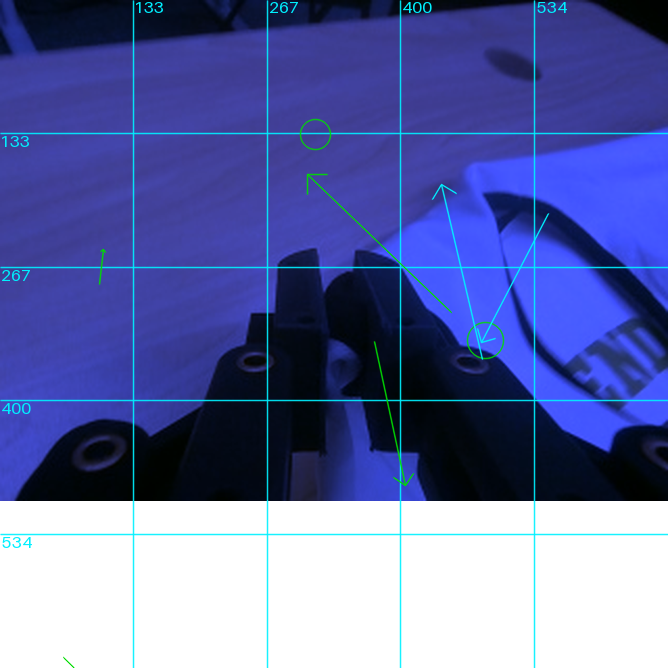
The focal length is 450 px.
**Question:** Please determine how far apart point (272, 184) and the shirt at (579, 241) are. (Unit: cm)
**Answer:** Around 15.3 centimetres, point to point.

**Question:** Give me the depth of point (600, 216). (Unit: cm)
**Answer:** I'd say 23.8 centimetres.

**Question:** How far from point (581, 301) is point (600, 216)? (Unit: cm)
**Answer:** Close to 5.0 centimetres.

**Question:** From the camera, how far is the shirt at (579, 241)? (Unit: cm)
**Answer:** Depth: 23.5 centimetres.

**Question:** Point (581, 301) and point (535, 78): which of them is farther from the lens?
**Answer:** It would be point (535, 78).

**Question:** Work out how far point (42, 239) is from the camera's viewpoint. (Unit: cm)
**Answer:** Around 16.5 centimetres.

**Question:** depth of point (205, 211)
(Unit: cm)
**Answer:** It's roughly 19.6 centimetres from the lens.

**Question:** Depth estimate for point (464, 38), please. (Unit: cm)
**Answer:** Roughly 39.1 centimetres from the viewpoint.

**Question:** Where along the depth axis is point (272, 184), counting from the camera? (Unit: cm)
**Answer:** I'd say 21.8 centimetres.

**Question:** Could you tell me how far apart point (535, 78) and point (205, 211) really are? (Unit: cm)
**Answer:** About 30.4 centimetres apart.

